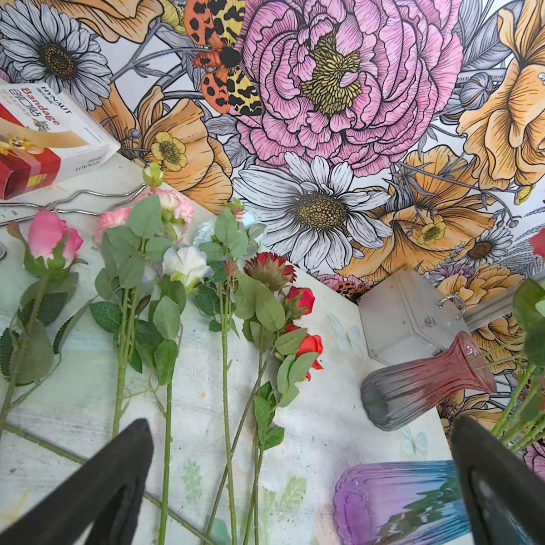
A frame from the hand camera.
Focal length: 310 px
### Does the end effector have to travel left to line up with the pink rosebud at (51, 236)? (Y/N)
Y

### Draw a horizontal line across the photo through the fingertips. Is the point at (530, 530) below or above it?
Below

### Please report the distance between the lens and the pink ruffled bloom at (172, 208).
~16.1in

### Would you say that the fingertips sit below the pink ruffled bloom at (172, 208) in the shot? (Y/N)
Y

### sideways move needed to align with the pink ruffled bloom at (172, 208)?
Left 7.1in

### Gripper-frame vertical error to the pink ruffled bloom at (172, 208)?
Down 1.4in

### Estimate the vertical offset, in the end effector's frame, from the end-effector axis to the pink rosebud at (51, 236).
Down 1.0in

